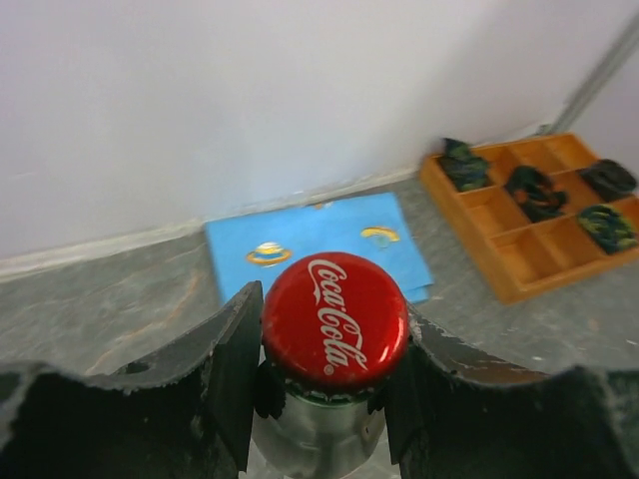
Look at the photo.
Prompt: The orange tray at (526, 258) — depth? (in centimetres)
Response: The orange tray at (526, 258) is at a depth of 59.6 centimetres.

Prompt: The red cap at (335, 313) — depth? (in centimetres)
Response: The red cap at (335, 313) is at a depth of 9.2 centimetres.

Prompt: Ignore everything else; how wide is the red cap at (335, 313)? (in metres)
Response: The estimated width of the red cap at (335, 313) is 0.034 metres.

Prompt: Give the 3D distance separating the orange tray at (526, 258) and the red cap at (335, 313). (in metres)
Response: The estimated distance from the red cap at (335, 313) to the orange tray at (526, 258) is 0.590 metres.

